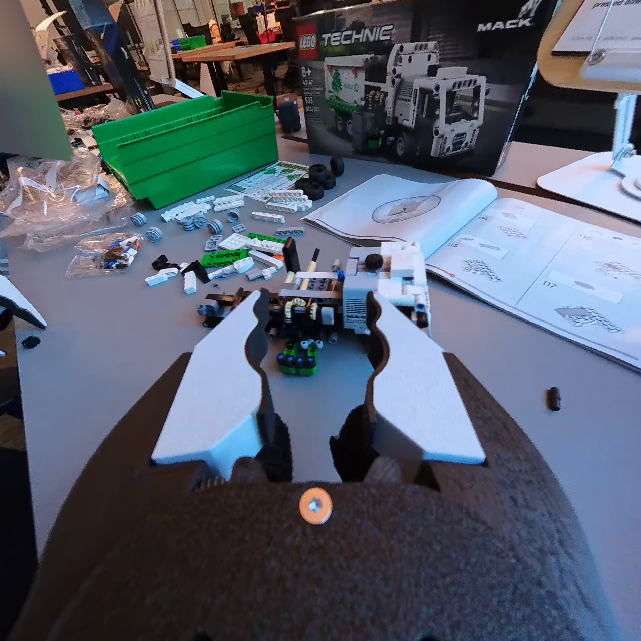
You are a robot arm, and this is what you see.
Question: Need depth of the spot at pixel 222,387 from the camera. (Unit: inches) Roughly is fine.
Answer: 3 in

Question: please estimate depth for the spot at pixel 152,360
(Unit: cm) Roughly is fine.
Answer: 25 cm

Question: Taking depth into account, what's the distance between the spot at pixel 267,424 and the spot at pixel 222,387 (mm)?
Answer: 17 mm

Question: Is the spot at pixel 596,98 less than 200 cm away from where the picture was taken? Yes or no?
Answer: Yes

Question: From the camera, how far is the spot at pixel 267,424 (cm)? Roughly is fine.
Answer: 8 cm

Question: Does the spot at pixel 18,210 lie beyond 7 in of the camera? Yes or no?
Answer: Yes

